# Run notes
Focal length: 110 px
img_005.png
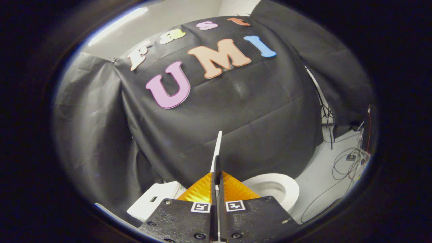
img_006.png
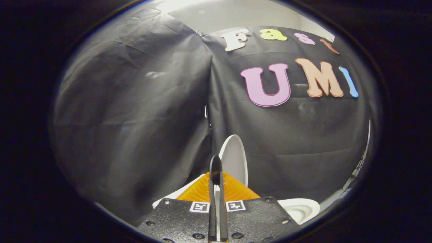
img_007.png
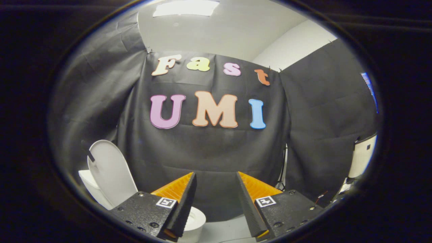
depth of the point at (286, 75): 112.9 cm.
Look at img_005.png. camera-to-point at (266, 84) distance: 54.9 cm.
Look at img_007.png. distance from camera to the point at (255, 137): 80.5 cm.
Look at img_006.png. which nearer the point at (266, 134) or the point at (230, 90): The point at (266, 134).
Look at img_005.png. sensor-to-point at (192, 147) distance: 58.9 cm.
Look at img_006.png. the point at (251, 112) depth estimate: 58.7 cm.
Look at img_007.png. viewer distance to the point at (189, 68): 93.7 cm.
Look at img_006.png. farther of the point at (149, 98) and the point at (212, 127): The point at (212, 127).
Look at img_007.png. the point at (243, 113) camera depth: 84.6 cm.
